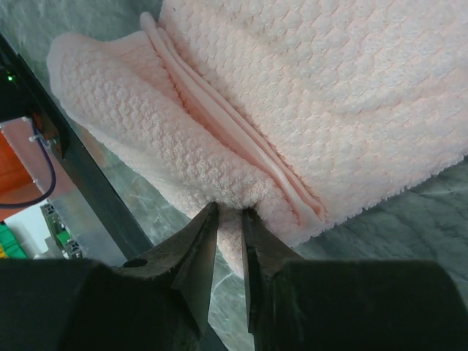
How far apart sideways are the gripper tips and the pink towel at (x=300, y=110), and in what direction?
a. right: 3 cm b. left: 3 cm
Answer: a.
